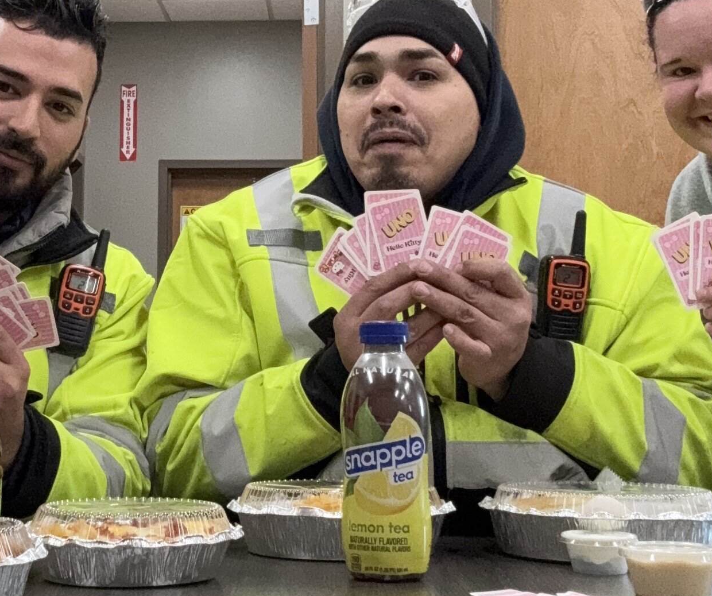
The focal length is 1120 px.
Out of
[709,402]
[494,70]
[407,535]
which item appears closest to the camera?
[407,535]

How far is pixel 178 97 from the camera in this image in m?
7.18

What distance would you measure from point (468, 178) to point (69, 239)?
70 centimetres

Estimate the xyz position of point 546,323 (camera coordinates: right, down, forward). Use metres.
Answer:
(0.29, 0.04, 1.76)

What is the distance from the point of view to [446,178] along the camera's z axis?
195cm

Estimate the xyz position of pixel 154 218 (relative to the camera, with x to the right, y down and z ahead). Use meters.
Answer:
(-1.29, -0.51, 7.03)

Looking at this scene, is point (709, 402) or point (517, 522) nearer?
point (517, 522)

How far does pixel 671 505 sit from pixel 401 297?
0.44 metres

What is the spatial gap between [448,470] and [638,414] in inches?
10.9

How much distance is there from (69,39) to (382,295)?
87cm

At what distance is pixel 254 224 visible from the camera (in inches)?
74.8

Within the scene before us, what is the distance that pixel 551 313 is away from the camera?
5.78ft

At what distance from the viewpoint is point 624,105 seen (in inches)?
147

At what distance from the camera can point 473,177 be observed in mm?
1941

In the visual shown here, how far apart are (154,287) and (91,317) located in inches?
15.8

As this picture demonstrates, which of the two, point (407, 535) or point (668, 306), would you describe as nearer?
point (407, 535)

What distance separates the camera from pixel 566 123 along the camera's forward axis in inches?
147

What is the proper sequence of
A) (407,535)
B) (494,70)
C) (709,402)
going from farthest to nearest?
(494,70) > (709,402) > (407,535)

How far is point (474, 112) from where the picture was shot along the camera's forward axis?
197cm

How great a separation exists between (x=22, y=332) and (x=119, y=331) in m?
0.29

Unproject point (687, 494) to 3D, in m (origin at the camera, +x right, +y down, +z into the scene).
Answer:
(0.36, 0.21, 1.28)

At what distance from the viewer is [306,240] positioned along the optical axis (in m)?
1.87
